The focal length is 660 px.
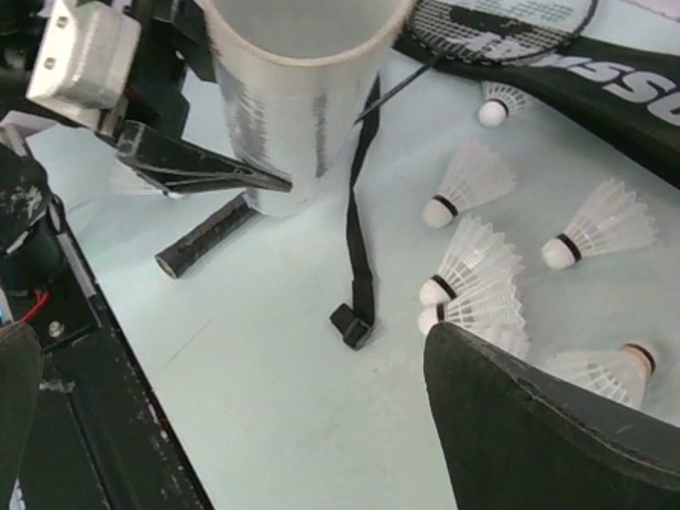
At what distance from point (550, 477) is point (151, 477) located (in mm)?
432

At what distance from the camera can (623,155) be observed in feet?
2.152

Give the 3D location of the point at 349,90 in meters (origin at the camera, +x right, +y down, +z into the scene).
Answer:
(0.002, -0.055, 0.222)

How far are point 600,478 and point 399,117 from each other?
672 millimetres

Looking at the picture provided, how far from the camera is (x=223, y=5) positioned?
19.2 centimetres

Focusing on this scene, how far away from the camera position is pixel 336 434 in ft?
1.599

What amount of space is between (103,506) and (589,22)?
0.737m

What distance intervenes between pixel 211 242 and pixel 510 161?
0.299m

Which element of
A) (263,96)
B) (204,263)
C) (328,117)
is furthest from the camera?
(204,263)

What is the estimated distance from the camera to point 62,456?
482mm

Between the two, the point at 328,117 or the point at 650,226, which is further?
the point at 650,226

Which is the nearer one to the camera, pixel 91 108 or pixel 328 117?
pixel 328 117

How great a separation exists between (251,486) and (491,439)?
15.16 inches

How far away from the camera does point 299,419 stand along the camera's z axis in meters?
0.498

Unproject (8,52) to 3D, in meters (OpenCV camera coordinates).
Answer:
(-0.186, -0.115, 0.342)

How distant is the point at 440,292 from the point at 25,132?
57.2cm

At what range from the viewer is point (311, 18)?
0.206 meters

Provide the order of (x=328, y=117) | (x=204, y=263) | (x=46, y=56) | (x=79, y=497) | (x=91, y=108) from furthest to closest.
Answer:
(x=204, y=263), (x=79, y=497), (x=91, y=108), (x=46, y=56), (x=328, y=117)

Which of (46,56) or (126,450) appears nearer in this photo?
(46,56)

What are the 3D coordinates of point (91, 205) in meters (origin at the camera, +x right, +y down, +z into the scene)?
(-0.272, -0.054, 0.683)

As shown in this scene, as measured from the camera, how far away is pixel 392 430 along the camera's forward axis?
1.599ft

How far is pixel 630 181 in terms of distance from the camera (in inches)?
24.96

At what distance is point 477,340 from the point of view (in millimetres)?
130
